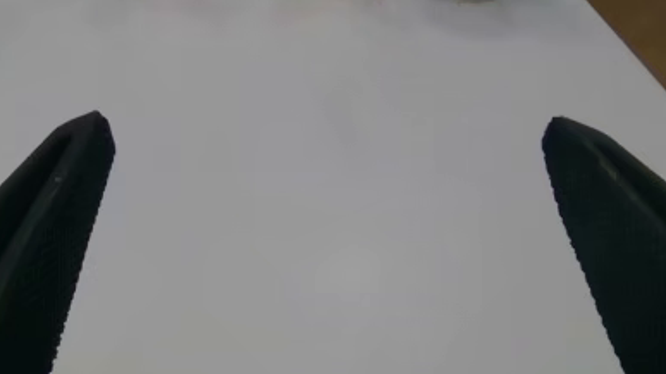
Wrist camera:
<question>What distance is the spot at pixel (x=556, y=80) from the camera at in cm? Format: JSON</question>
<answer>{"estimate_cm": 43.4}</answer>
<question>Along the camera's optical axis, how much farther is the spot at pixel (x=329, y=12) than the spot at pixel (x=200, y=228) in cm? Format: JSON</question>
<answer>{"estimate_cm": 18.0}</answer>
<question>Along the viewing direction, how far away is the spot at pixel (x=274, y=340) in cm? Format: JSON</question>
<answer>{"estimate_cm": 26.1}</answer>
<question>The spot at pixel (x=659, y=0) or the spot at pixel (x=539, y=245), farther from camera? Format: JSON</question>
<answer>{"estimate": "spot at pixel (x=659, y=0)"}</answer>
<question>Depth of the spot at pixel (x=358, y=230) from the viewer in cm? Format: JSON</question>
<answer>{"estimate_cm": 31.3}</answer>
<question>Please give distance of the spot at pixel (x=274, y=340) from the spot at pixel (x=539, y=245). Measure in cm. Format: JSON</question>
<answer>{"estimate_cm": 15.6}</answer>
<question>I'd like to know the distance between the spot at pixel (x=329, y=12) and the spot at pixel (x=200, y=228). Measure in cm. Format: JSON</question>
<answer>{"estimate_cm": 26.0}</answer>
